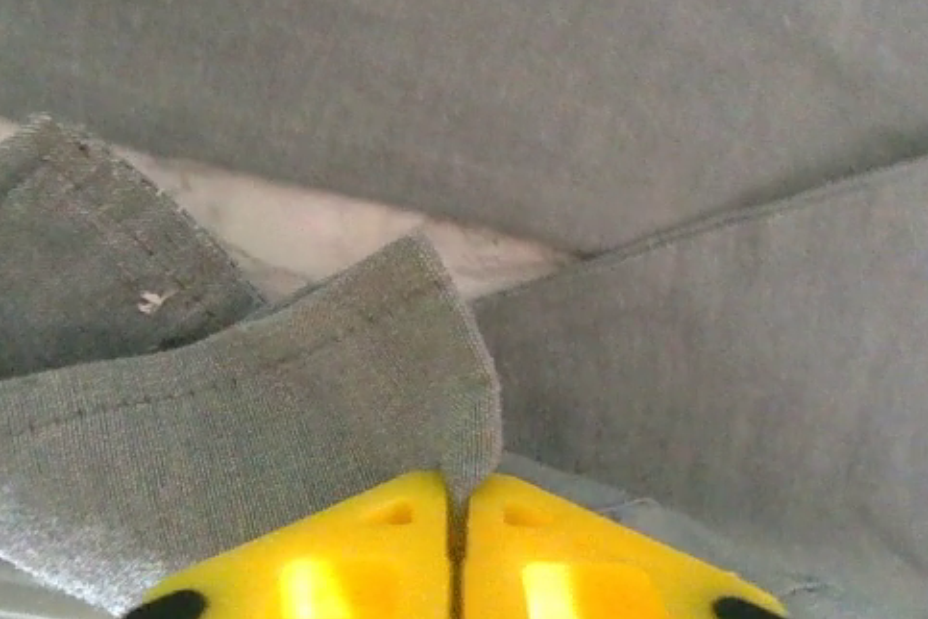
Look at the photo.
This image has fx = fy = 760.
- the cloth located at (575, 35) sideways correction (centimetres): 2 right
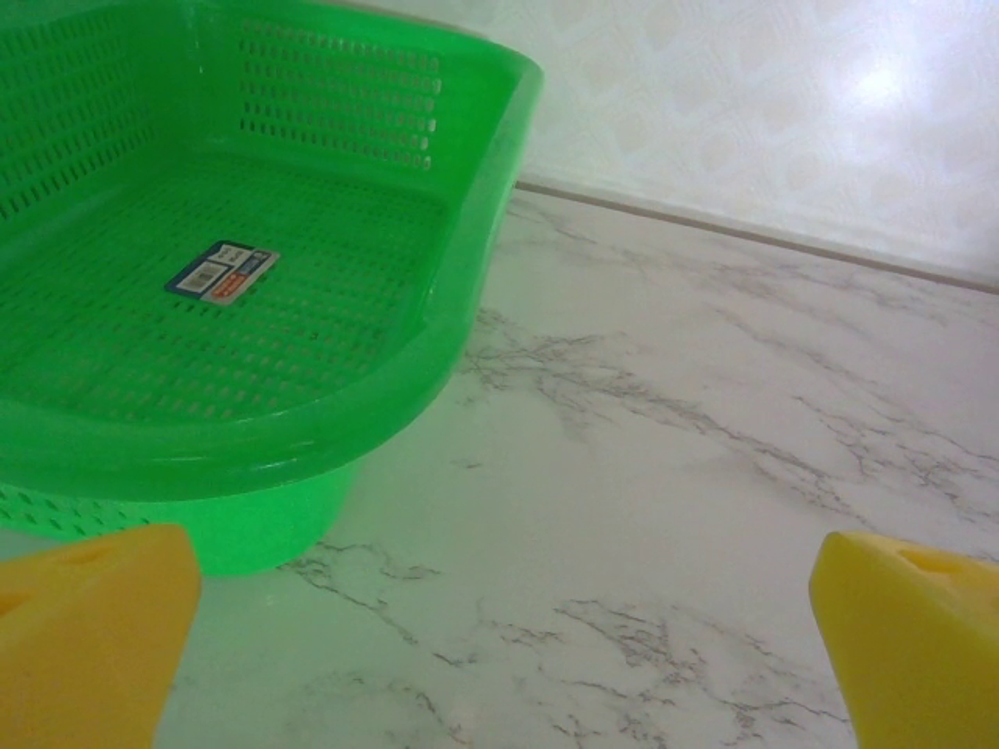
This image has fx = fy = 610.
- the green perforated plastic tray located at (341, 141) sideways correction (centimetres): 12 left
